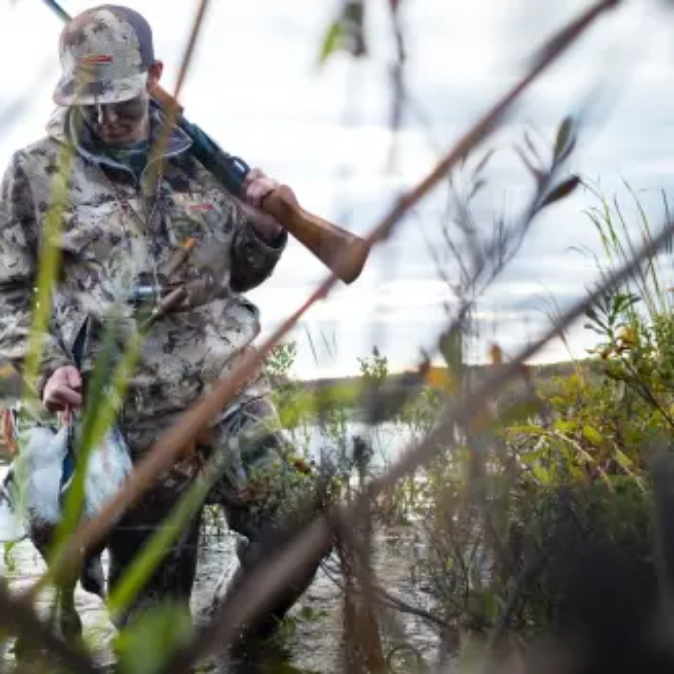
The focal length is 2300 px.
the camouflage jacket camera distance ... 4.28 m
3D dist the camouflage pants near (233,490) to the point at (15,192) ... 0.74 m
camera range to the camouflage pants ... 4.60 m
the point at (214,190) z distance from camera ... 4.57 m
